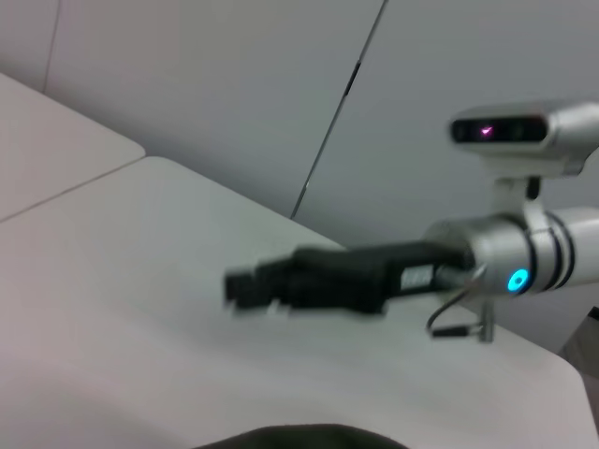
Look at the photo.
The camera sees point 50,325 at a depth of 17 in.
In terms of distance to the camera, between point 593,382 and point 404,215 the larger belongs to point 593,382.
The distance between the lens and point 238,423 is 16 in.
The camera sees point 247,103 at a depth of 29 in.
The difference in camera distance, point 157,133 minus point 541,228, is 15 in.
